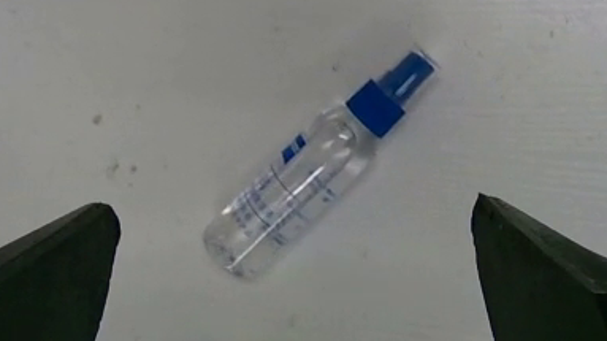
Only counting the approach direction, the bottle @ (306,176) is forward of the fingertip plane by 3.1 in.
